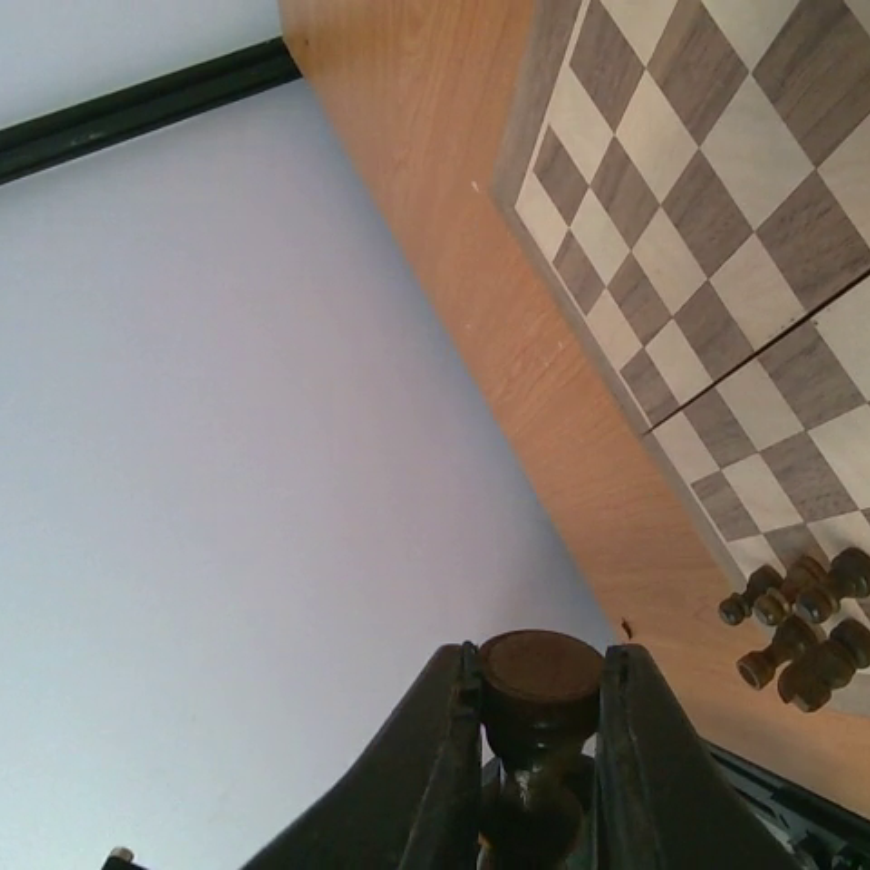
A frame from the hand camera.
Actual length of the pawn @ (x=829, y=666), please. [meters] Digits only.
0.039
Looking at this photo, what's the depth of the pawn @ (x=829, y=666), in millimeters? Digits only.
243
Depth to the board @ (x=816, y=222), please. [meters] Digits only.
0.181
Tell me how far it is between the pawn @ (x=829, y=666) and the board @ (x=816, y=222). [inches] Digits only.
5.9
